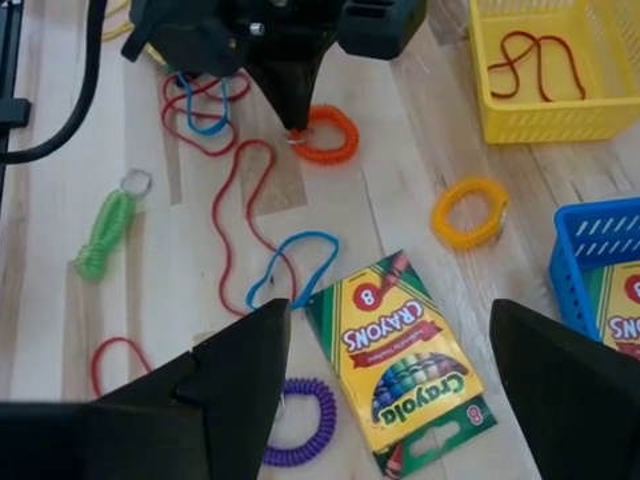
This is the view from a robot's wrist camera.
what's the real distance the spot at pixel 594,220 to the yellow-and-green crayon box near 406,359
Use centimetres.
12.9 centimetres.
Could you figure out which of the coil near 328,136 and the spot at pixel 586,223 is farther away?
The coil near 328,136.
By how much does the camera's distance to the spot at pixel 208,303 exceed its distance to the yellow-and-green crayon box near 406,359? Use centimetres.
4.5 centimetres.
